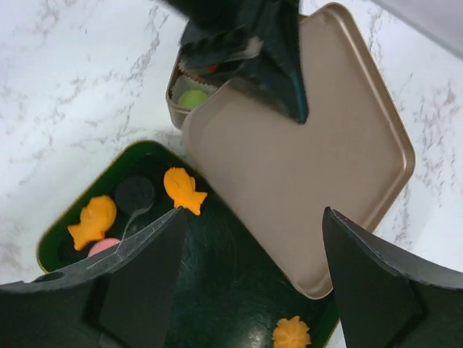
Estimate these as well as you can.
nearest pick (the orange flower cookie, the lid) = lid
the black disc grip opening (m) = 0.046
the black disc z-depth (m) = 0.366
